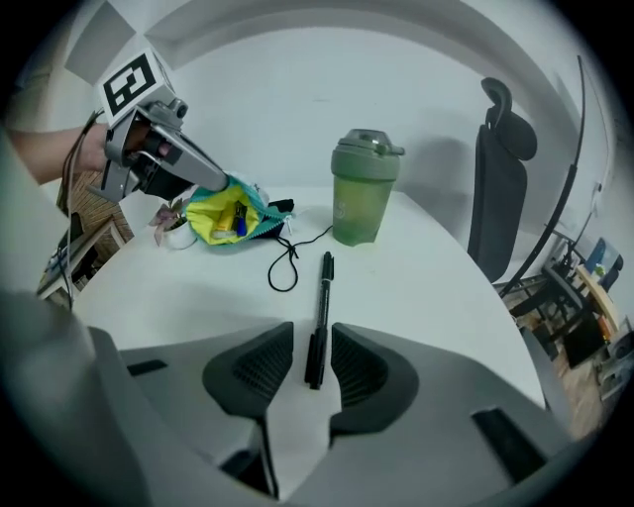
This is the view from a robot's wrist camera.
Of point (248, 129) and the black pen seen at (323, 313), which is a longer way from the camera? In terms of distance to the camera, between point (248, 129) and the black pen seen at (323, 313) the larger belongs to point (248, 129).
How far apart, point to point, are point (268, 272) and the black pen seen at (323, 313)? The Euclidean distance from point (268, 272) to the black pen seen at (323, 313) measures 8.7 centimetres.
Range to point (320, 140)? Judging by eye, point (320, 140) is 44.4 centimetres from the camera.
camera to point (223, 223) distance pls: In this image, the depth of point (223, 223) is roughly 20.1 centimetres.
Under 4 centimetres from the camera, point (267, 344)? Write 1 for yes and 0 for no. 0
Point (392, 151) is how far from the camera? The z-distance from the camera to point (392, 151) is 13.5 centimetres.
